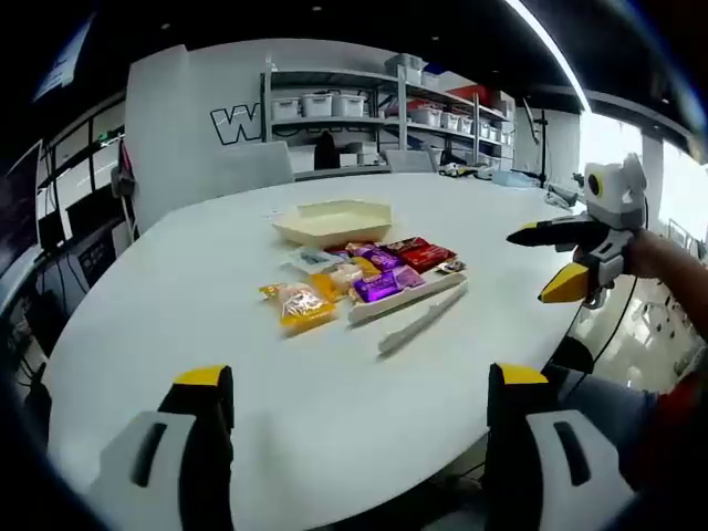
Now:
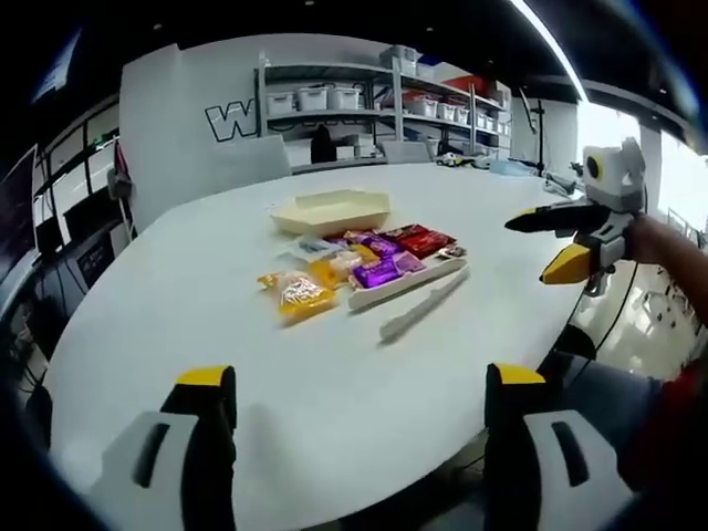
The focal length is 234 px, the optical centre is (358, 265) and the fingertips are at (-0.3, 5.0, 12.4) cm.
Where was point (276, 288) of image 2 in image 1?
[277, 298]
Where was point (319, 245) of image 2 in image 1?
[320, 256]
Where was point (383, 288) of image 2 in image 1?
[382, 302]
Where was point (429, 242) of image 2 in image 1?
[430, 257]
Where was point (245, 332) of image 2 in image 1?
[246, 341]
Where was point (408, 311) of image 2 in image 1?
[407, 326]
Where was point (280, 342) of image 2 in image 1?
[281, 352]
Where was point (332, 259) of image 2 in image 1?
[333, 272]
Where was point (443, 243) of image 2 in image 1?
[443, 258]
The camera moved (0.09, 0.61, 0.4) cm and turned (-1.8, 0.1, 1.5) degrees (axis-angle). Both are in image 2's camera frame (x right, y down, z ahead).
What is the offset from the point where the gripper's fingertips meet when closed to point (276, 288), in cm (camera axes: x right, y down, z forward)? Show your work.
Same point in image 1: (277, 298)
Lens distortion: small
Without the rotation = (277, 298) rotated by (1.8, -0.1, -1.5) degrees = (278, 293)
Disparity in y = 293 - 288 = 5 px, too small to triangulate
Estimated depth ≈ 21.6 cm
Right of the camera ≈ -8.0 cm
Down from the camera ≈ 2.2 cm
From the fingertips = (right, down, depth) - fingertips = (-8.0, 2.2, 21.6) - (-0.3, 5.0, 12.4) = (-7.7, -2.8, 9.2) cm
Between the fingers? no
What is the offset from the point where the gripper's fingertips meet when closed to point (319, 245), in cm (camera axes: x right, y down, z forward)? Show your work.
Same point in image 1: (320, 256)
Lens distortion: small
Without the rotation = (320, 256) rotated by (1.8, -0.1, -1.5) degrees = (319, 250)
Disparity in y = 250 - 245 = 5 px, too small to triangulate
Estimated depth ≈ 29.4 cm
Right of the camera = (x - centre x) * depth / focal length = (319 - 358) * 29.4 / 234 = -4.9 cm
Down from the camera = (y - centre y) * depth / focal length = (245 - 265) * 29.4 / 234 = -2.5 cm
From the fingertips = (right, down, depth) - fingertips = (-4.9, -2.5, 29.4) - (-0.3, 5.0, 12.4) = (-4.6, -7.5, 17.0) cm
Between the fingers? no
